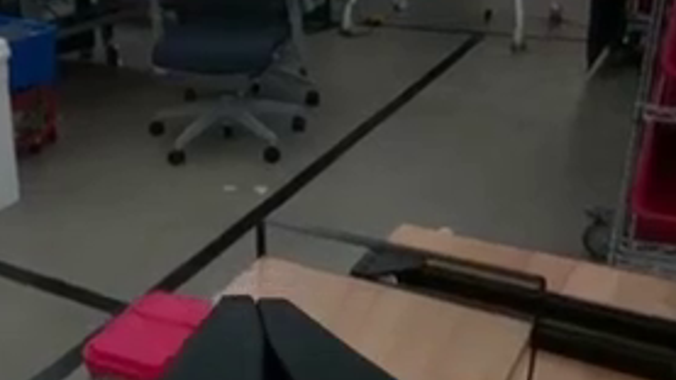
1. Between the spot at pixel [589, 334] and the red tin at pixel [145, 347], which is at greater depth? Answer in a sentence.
Comparing the spot at pixel [589, 334] with the red tin at pixel [145, 347], the object at greater depth is the spot at pixel [589, 334].
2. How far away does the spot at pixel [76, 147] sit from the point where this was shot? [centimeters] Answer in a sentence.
Relative to the camera, the spot at pixel [76, 147] sits at a depth of 320.7 cm.
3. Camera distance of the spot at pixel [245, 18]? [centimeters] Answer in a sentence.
Looking through the camera, the spot at pixel [245, 18] is about 312.4 cm away.
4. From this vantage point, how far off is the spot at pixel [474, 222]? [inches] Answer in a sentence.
The z-distance from the camera to the spot at pixel [474, 222] is 102.1 in.
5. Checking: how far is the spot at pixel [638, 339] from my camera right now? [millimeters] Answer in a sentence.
The distance between the lens and the spot at pixel [638, 339] is 745 mm.
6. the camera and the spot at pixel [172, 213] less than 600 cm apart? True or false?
True
